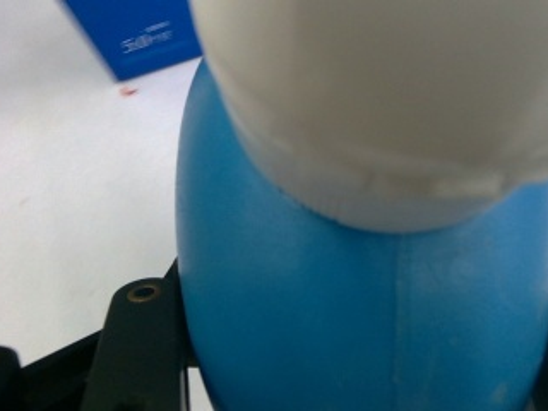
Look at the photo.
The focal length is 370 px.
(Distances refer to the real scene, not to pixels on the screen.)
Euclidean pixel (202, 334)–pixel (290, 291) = 0.019 meters
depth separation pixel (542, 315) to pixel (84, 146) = 0.205 meters
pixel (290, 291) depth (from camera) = 0.061 meters
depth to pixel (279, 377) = 0.060 meters
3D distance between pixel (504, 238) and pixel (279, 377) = 0.044 meters
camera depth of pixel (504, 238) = 0.060 meters
